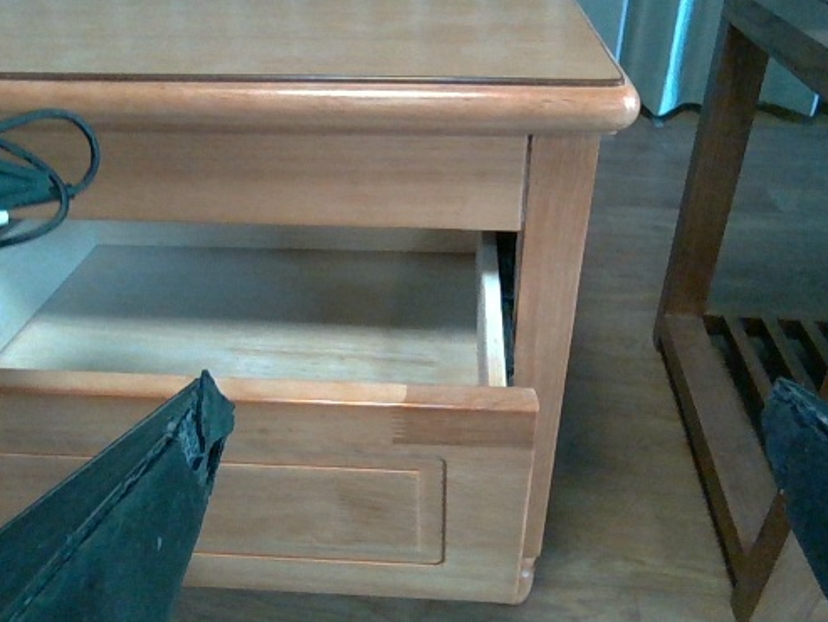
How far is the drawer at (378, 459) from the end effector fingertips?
Approximately 20.9 centimeters
